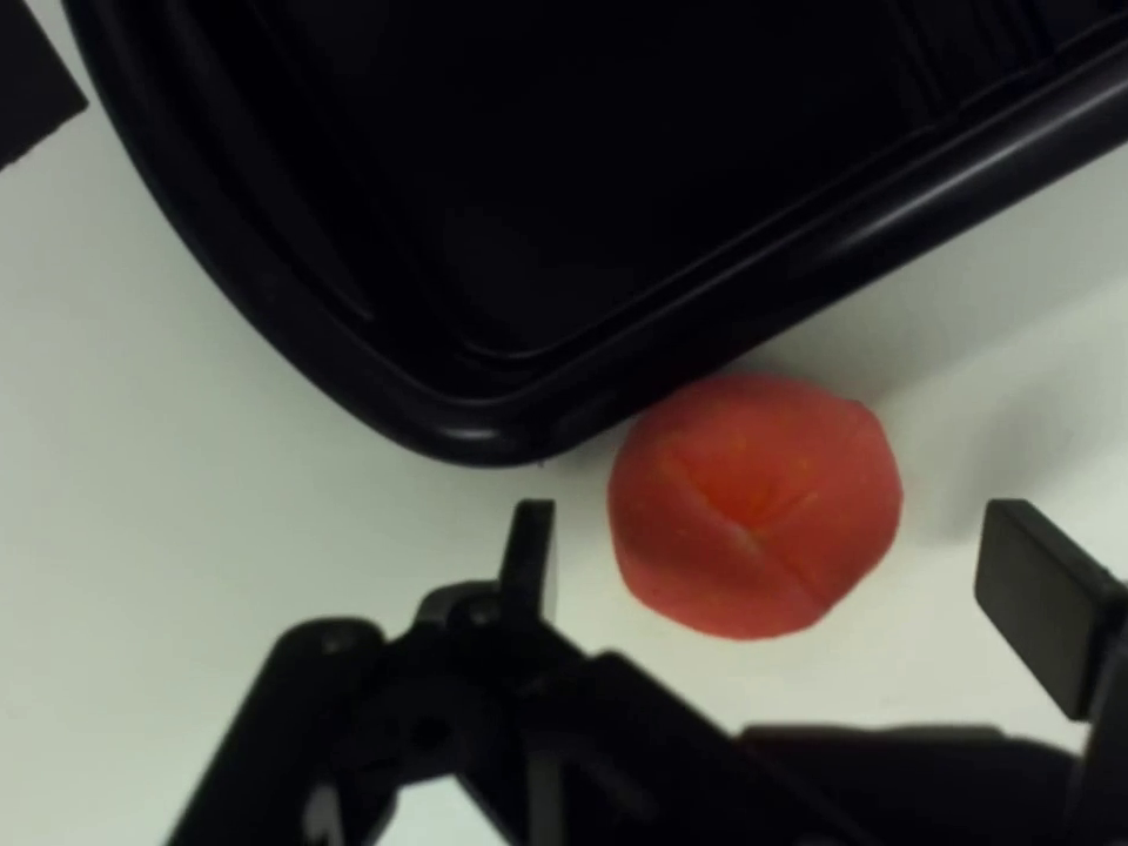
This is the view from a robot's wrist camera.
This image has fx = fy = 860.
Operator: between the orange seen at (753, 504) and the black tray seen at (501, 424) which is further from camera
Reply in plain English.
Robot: Of the orange seen at (753, 504) and the black tray seen at (501, 424), the camera is farther from the black tray.
